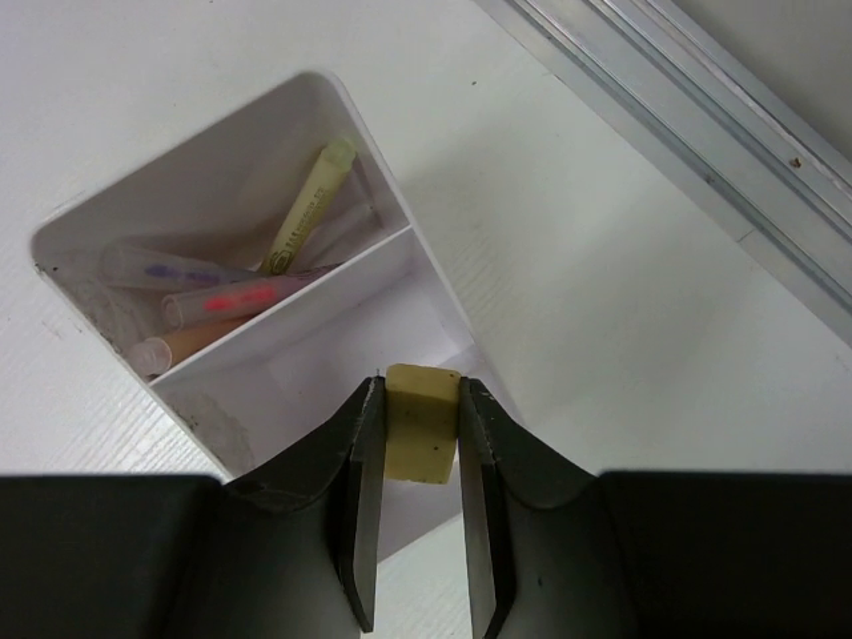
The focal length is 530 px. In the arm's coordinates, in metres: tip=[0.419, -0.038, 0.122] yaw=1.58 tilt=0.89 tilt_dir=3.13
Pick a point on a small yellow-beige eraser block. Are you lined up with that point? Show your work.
Small yellow-beige eraser block: pixel (421, 393)
Where the gripper would land if lowered straight down: (421, 390)
Gap right in the picture ≈ 0.000 m
Gap up in the picture ≈ 0.000 m
Picture right, in the arm's axes = (cos(yaw), sin(yaw)) = (cos(1.58), sin(1.58)) = (-0.009, 1.000)
Picture up, in the arm's axes = (-sin(yaw), cos(yaw)) = (-1.000, -0.009)
Move = gap right × picture right + gap up × picture up = 0.000 × (-0.009, 1.000) + 0.000 × (-1.000, -0.009) = (0.000, 0.000) m
New position = tip + move = (0.419, -0.038) + (0.000, 0.000) = (0.419, -0.038) m
Distance to move = √(0.000² + 0.000²) = 0.000 m
Lined up (within 0.02 m)? 0.000 < 0.02, so yes
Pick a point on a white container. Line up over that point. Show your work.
White container: pixel (211, 200)
Where the gripper would land if lowered straight down: (421, 390)
Gap right in the picture ≈ -0.067 m
Gap up in the picture ≈ 0.060 m
Picture right, in the arm's axes = (cos(yaw), sin(yaw)) = (cos(1.58), sin(1.58)) = (-0.009, 1.000)
Picture up, in the arm's axes = (-sin(yaw), cos(yaw)) = (-1.000, -0.009)
Move = gap right × picture right + gap up × picture up = -0.067 × (-0.009, 1.000) + 0.060 × (-1.000, -0.009) = (-0.059, -0.068) m
New position = tip + move = (0.419, -0.038) + (-0.059, -0.068) = (0.360, -0.106) m
Distance to move = √((-0.059)² + (-0.068)²) = 0.090 m
Already lined up (within 0.02 m)? 0.090 ≥ 0.02, so no
